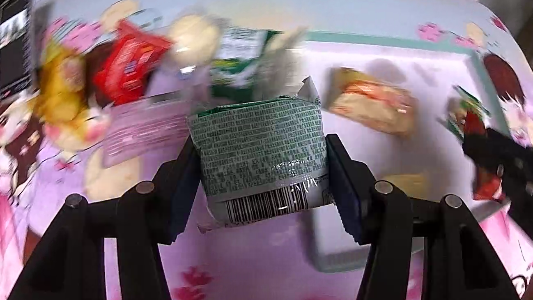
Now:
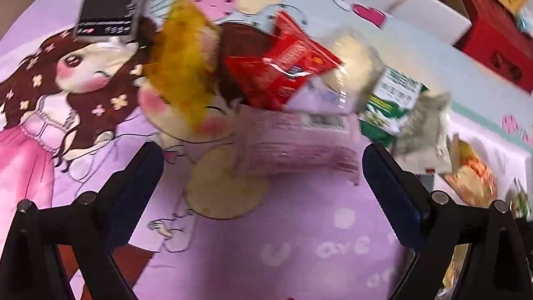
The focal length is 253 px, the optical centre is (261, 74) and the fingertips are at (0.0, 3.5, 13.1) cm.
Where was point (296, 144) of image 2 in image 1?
[136, 125]
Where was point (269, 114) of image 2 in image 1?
[120, 108]
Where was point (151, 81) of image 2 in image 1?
[43, 114]
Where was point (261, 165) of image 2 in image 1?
[118, 150]
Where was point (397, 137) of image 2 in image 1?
[251, 89]
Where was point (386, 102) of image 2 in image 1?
[228, 60]
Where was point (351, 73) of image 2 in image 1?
[193, 46]
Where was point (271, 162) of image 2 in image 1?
[124, 145]
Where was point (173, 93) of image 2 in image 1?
[56, 118]
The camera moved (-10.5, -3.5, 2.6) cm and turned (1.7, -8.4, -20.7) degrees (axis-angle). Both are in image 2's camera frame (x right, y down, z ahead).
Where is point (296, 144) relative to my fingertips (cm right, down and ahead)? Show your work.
Match in image 1: (136, 125)
Lens distortion: too large to triangulate
Estimated depth ~ 16.7 cm
Right of the camera ~ 2.4 cm
Down from the camera ~ 4.8 cm
Offset = (right, down, depth) - fingertips = (2.4, 4.8, 16.7) - (0.0, 3.5, 13.1) = (2.4, 1.3, 3.6) cm
Between the fingers? no
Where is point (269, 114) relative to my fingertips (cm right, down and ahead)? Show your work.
Match in image 1: (120, 108)
Lens distortion: too large to triangulate
Estimated depth ~ 18.4 cm
Right of the camera = (x - centre x) * depth / focal length = (269 - 261) * 18.4 / 253 = 0.6 cm
Down from the camera = (y - centre y) * depth / focal length = (114 - 74) * 18.4 / 253 = 2.9 cm
Offset = (right, down, depth) - fingertips = (0.6, 2.9, 18.4) - (0.0, 3.5, 13.1) = (0.6, -0.6, 5.3) cm
Between the fingers? no
